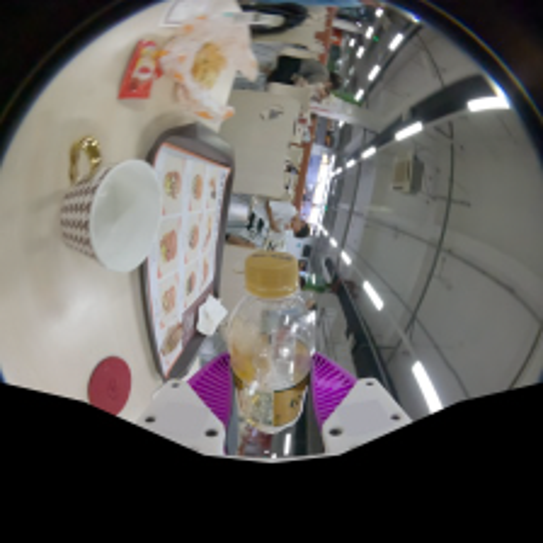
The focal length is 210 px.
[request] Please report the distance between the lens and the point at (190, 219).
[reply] The camera is 31.8 cm from the point at (190, 219).
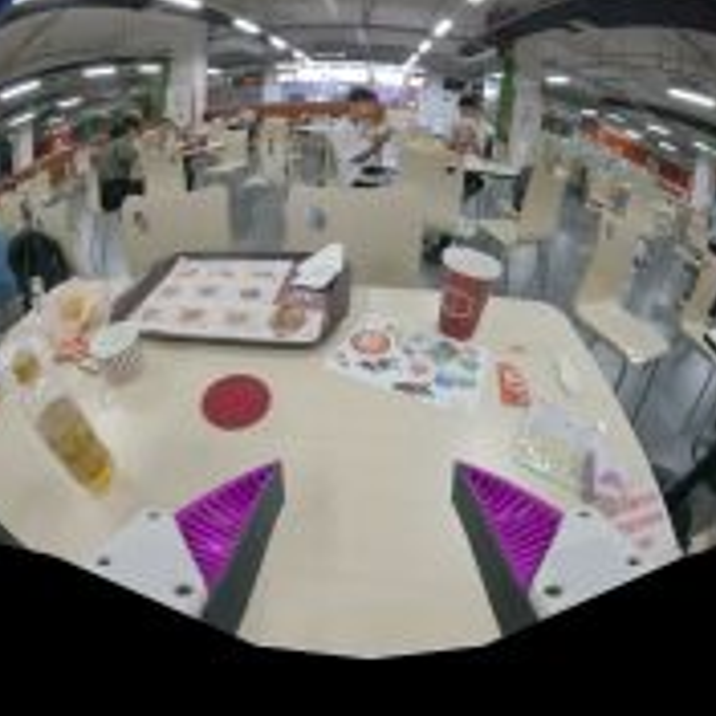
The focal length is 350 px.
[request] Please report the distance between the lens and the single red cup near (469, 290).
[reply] The camera is 47.4 cm from the single red cup near (469, 290).
